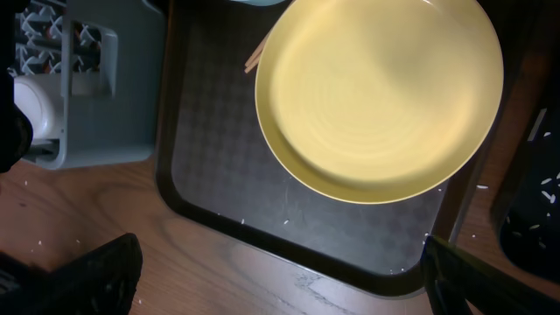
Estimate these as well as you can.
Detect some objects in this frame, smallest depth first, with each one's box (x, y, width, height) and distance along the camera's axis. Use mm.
- yellow plate: [256, 0, 247, 204], 241 mm
- wooden chopsticks: [245, 32, 25, 42], 273 mm
- black serving tray: [156, 0, 385, 297], 304 mm

